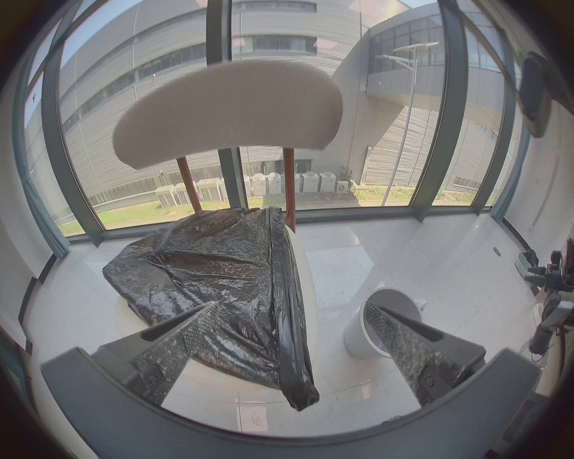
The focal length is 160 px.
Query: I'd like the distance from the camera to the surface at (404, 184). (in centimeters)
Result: Roughly 102.3 cm.
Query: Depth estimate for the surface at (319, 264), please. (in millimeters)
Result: Roughly 796 mm.
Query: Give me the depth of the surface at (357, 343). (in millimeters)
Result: Roughly 379 mm.
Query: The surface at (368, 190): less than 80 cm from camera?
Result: No.
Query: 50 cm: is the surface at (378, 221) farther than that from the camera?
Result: Yes.
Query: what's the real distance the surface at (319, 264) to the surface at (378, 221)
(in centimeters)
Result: Roughly 63.6 cm.
